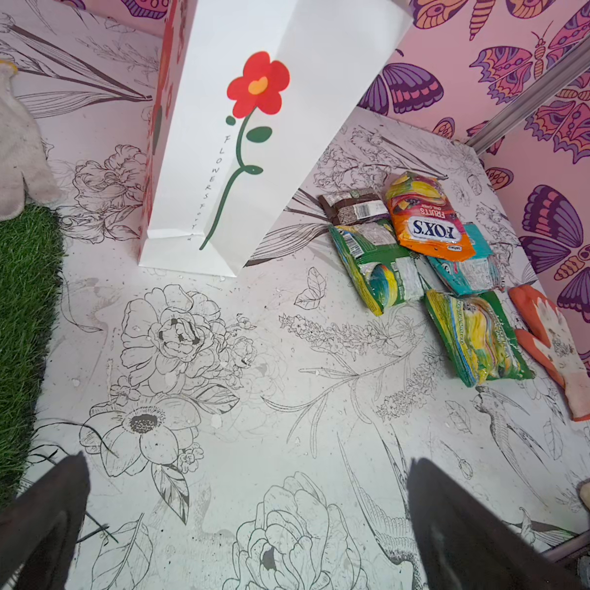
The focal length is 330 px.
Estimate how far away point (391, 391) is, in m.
0.412
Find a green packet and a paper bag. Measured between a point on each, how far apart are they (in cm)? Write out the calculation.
Green packet: at (384, 267), depth ≈ 45.1 cm
Paper bag: at (269, 70), depth ≈ 19.1 cm
Offset in the image plane ≈ 19.7 cm
Depth offset = 45.1 - 19.1 = 26.0 cm
Distance = √(offset in the image plane² + depth offset²) = √(19.7² + 26.0²) = 32.6 cm
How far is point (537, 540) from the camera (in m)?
0.409
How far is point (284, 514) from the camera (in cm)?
30.5
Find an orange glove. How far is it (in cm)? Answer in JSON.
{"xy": [551, 347], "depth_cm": 55.9}
